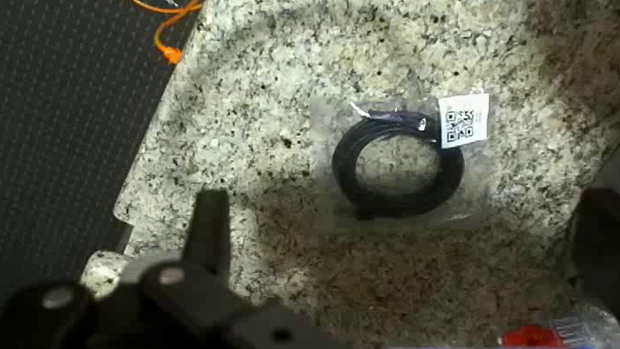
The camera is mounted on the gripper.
Straight-line distance, the surface at (x=286, y=119) to the surface at (x=8, y=14): 1.132 meters.
Weighing the surface at (x=368, y=127) against the surface at (x=126, y=303) for camera distance, the nearer is the surface at (x=126, y=303).
The range from the camera to the surface at (x=47, y=5) is 1.475 meters.
The surface at (x=544, y=74) lies at roughly 0.632 meters from the camera.
The surface at (x=8, y=14) appears at a camera distance of 1.490 meters.
Of the two, the surface at (x=52, y=325) and the surface at (x=286, y=119), the farther is the surface at (x=286, y=119).
The surface at (x=47, y=5) lies at a distance from the surface at (x=544, y=74) of about 1.232 meters.
